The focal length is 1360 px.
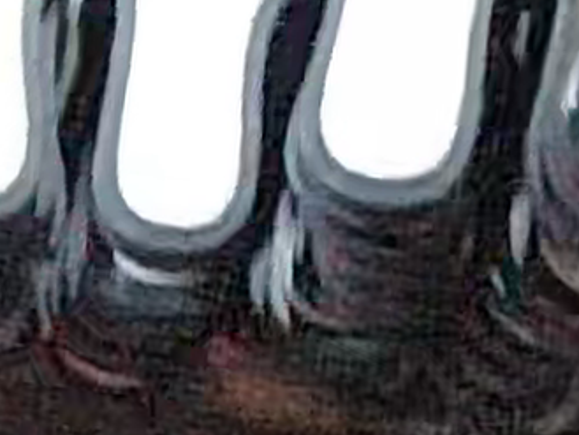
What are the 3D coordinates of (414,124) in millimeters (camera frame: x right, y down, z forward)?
(46, -35, 509)

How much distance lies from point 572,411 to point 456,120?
0.589 feet

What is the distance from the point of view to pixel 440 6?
52.6 centimetres

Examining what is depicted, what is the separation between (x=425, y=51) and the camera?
1.699ft

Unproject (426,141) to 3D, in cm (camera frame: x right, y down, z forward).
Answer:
(5.0, -2.8, 50.5)

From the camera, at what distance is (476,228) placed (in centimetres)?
55.8

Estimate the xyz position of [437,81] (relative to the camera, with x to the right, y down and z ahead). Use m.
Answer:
(0.055, -0.051, 0.513)

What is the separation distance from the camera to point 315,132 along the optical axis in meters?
0.511

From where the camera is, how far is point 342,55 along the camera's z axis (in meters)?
0.520

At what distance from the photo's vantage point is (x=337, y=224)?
524 mm

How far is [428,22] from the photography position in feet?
1.716

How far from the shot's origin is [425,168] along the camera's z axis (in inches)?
19.75

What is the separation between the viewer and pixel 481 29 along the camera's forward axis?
52.3 cm
